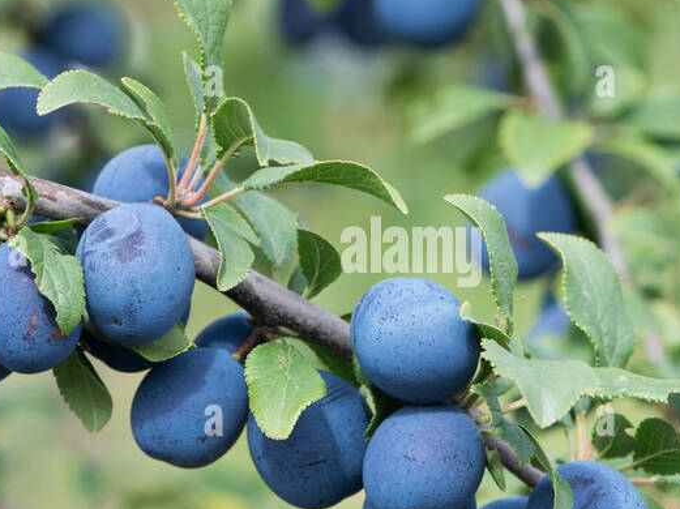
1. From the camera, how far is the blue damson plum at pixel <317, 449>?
Somewhere near 49.7 cm.
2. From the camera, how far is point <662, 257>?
Somewhere near 70.1 cm.
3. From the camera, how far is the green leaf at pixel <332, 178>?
Somewhere near 50.3 cm.
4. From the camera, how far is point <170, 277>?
Somewhere near 47.4 cm.
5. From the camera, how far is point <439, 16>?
Somewhere near 75.2 cm.
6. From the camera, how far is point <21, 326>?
Somewhere near 47.0 cm.
